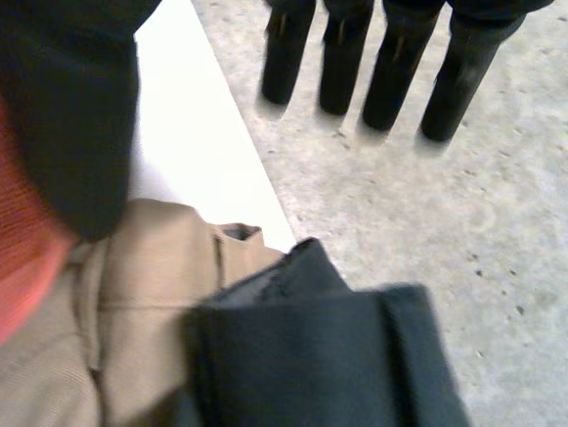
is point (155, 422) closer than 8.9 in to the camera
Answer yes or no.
Yes.

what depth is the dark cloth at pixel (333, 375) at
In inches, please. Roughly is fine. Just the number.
4

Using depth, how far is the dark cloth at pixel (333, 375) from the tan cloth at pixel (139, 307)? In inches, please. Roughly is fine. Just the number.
3

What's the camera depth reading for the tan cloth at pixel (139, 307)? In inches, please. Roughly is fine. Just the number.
5

